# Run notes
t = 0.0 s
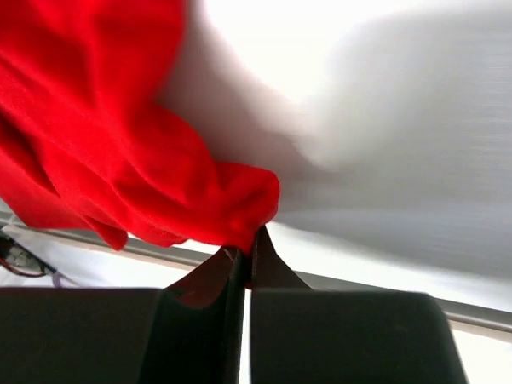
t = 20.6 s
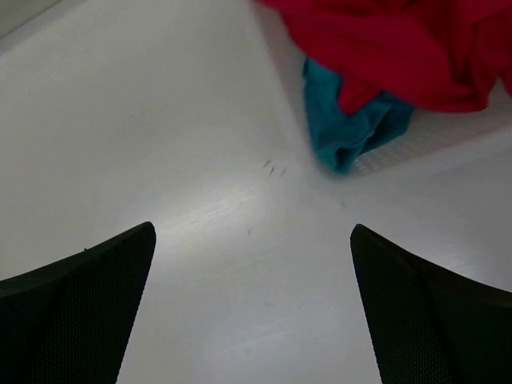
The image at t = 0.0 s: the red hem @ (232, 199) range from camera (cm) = 12.9
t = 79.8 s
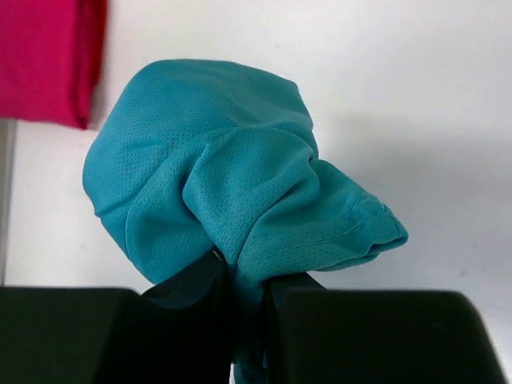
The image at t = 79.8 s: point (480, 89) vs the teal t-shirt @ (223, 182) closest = teal t-shirt @ (223, 182)
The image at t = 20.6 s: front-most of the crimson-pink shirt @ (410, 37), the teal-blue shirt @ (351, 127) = crimson-pink shirt
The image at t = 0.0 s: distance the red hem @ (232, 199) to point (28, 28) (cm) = 9.1
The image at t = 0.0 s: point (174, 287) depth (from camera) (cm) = 8.0
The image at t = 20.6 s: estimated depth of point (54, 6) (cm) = 44.3
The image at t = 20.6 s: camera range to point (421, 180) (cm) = 37.7
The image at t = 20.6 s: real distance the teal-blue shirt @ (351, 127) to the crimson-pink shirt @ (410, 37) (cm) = 9.1
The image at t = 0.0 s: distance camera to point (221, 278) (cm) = 8.7
